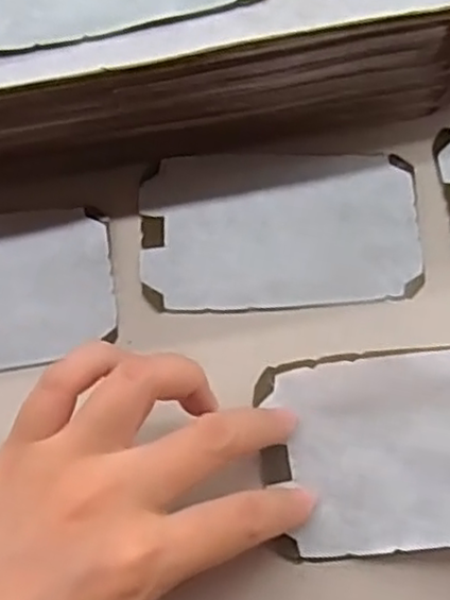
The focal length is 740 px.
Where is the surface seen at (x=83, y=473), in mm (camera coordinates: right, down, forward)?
(-46, 55, 238)

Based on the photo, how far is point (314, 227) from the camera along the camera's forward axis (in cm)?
31.9

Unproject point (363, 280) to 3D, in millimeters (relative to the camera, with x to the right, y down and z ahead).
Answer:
(59, -8, 315)

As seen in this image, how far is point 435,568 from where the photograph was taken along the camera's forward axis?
0.282m

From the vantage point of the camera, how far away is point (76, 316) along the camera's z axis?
12.30 inches

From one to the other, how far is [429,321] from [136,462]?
0.143m

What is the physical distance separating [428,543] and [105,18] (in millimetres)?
228

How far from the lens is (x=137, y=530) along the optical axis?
229mm

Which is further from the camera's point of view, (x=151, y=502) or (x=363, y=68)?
(x=363, y=68)

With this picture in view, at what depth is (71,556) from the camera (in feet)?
0.735

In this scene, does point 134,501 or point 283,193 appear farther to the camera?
point 283,193

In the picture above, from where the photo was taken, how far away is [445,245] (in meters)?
0.322

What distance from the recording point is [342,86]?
315mm

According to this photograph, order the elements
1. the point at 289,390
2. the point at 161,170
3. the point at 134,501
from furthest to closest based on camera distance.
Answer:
1. the point at 161,170
2. the point at 289,390
3. the point at 134,501

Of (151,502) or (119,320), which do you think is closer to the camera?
(151,502)

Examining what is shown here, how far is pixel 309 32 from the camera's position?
27.1 cm

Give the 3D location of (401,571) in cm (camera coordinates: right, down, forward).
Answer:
(6.6, 10.1, 28.3)

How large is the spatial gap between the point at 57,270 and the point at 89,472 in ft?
0.350

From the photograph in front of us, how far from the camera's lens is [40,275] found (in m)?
0.314

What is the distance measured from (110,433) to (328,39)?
16.6 cm

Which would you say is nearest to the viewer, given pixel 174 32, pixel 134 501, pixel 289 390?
pixel 134 501

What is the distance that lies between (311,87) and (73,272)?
129mm
